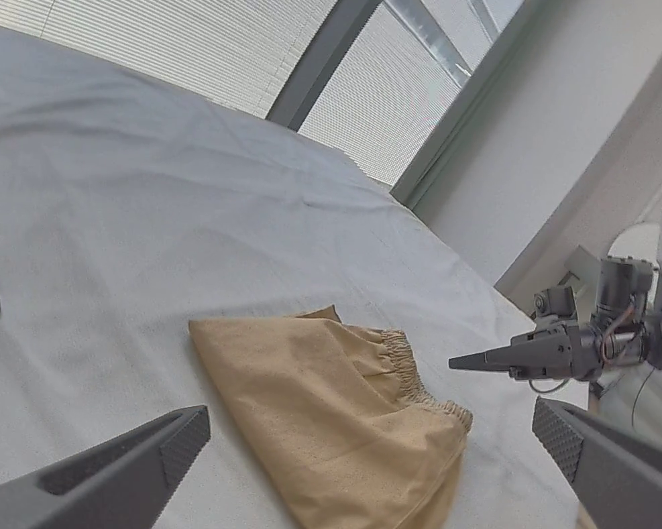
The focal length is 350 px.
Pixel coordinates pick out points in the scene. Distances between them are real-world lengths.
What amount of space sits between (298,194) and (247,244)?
33.3 centimetres

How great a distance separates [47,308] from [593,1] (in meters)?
2.73

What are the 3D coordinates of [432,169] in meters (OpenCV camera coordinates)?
(0.635, -0.591, 2.057)

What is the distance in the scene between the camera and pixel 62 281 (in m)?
0.27

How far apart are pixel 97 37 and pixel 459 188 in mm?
1964

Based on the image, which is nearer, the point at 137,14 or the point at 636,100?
the point at 137,14

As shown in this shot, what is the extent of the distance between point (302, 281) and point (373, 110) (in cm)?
146.7

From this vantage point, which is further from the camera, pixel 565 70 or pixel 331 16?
pixel 565 70

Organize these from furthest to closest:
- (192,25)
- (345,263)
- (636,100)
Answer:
(636,100), (192,25), (345,263)

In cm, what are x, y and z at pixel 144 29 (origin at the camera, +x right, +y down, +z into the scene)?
(-63.0, -75.0, 91.5)

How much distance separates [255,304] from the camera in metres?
0.41

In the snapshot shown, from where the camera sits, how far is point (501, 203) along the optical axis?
1.89m

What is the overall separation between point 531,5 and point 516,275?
1.76 metres

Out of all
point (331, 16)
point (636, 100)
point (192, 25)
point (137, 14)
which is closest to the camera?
point (137, 14)

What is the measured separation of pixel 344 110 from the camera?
5.249ft

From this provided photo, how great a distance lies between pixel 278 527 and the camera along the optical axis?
22.3cm

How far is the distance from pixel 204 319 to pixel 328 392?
0.13 m

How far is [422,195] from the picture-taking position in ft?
7.02

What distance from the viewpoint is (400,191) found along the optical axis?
2.11 metres

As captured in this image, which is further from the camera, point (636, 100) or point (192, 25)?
point (636, 100)

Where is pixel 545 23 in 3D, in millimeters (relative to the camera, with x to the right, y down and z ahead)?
(1315, -1491, 1596)

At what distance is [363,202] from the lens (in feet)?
3.55

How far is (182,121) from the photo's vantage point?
77.4 centimetres
